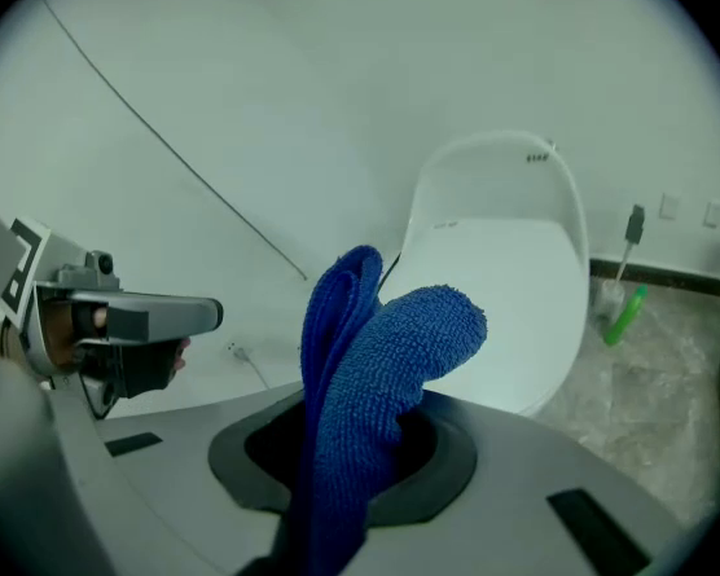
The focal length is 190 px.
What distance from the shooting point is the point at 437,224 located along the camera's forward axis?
48.1 centimetres

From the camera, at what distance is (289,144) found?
0.604 metres

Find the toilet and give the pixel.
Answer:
(503, 269)

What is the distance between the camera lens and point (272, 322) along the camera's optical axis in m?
0.645

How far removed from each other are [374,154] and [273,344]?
3.060 ft

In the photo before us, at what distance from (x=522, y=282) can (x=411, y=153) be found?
2.378ft

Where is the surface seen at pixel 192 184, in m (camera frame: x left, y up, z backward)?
(0.459, 0.289, -0.396)

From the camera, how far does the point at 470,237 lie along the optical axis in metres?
0.394

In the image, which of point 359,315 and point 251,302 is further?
point 251,302

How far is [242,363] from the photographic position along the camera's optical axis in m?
0.571

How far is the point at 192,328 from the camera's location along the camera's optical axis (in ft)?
0.382

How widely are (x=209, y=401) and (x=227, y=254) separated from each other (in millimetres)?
489

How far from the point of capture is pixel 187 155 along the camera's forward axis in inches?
14.40

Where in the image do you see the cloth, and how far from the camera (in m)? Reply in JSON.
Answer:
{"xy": [365, 387], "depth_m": 0.058}

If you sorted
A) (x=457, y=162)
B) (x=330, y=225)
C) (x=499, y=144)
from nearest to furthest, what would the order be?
(x=499, y=144) < (x=457, y=162) < (x=330, y=225)

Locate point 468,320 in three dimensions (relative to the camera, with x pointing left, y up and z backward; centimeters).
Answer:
(-4.3, -1.3, -7.2)

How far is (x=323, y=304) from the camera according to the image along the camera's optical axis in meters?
0.091

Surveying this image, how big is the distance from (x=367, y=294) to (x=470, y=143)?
20.07 inches

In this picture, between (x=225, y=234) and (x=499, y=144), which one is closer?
(x=499, y=144)
